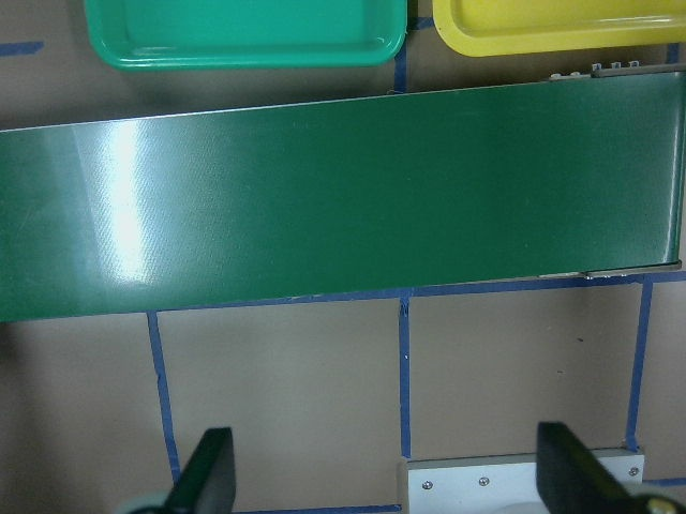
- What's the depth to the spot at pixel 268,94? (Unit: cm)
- 43.1 centimeters
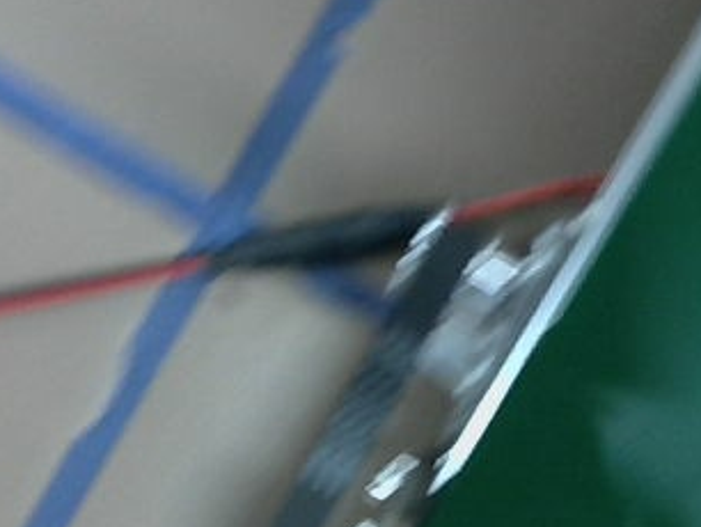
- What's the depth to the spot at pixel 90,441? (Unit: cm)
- 26.9 centimeters
